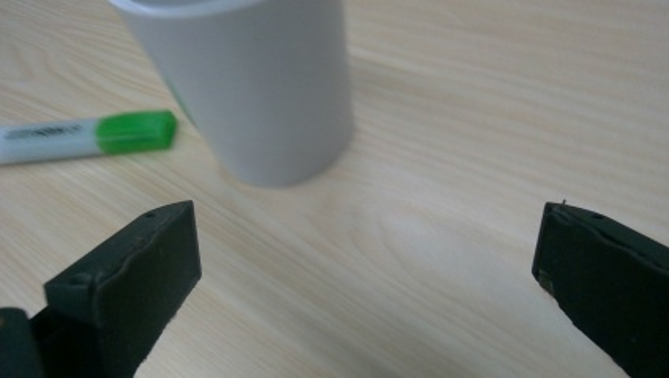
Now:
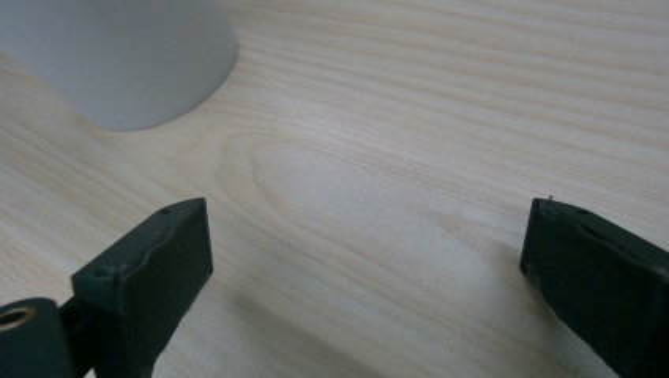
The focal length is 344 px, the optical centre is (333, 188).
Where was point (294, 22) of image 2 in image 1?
[400, 100]
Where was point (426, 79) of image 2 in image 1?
[522, 164]
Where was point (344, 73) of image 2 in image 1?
[450, 152]
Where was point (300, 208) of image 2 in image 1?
[426, 271]
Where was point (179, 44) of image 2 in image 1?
[330, 130]
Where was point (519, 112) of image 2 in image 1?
[605, 202]
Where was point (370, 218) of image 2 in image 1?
[485, 285]
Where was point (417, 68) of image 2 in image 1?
[513, 153]
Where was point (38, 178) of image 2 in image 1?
[198, 224]
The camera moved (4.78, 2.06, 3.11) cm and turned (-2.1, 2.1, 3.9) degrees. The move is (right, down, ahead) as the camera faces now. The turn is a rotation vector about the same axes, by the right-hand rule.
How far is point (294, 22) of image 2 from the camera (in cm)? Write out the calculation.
Same point in image 1: (400, 100)
Lens distortion: small
Corrected for the turn = (400, 100) rotated by (2.1, -2.1, -3.9) degrees = (381, 83)
Disparity in x = 381 - 294 = 87 px
Pixels from centre = 381 - 333 = 48 px
Depth = (focal length * move right - pixels from centre * move ahead) / disparity = (344 * 4.78 - 48 * 3.11) / 87 = (1644.32 - 149.28) / 87 = 1495.04 / 87 = 17.2 cm
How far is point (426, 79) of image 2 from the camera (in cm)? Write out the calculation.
Same point in image 1: (522, 164)
Lens distortion: small
Corrected for the turn = (522, 164) rotated by (2.1, -2.1, -3.9) degrees = (504, 140)
Disparity in x = 504 - 426 = 78 px
Pixels from centre = 504 - 333 = 171 px
Depth = (focal length * move right - pixels from centre * move ahead) / disparity = (344 * 4.78 - 171 * 3.11) / 78 = (1644.32 - 531.81) / 78 = 1112.51 / 78 = 14.3 cm
